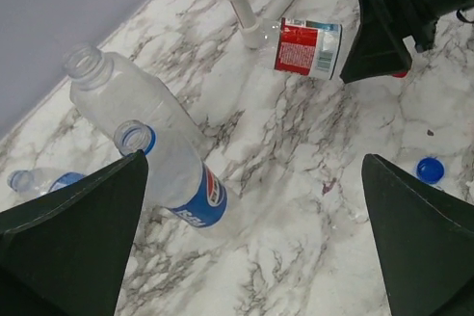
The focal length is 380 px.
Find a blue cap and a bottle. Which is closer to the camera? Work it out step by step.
Blue cap: at (429, 171), depth ≈ 44.9 cm
Bottle: at (112, 92), depth ≈ 37.6 cm
Comparison: 37.6 < 44.9
Closer to the camera: bottle
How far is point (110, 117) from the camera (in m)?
0.382
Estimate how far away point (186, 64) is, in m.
0.632
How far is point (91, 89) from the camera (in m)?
0.367
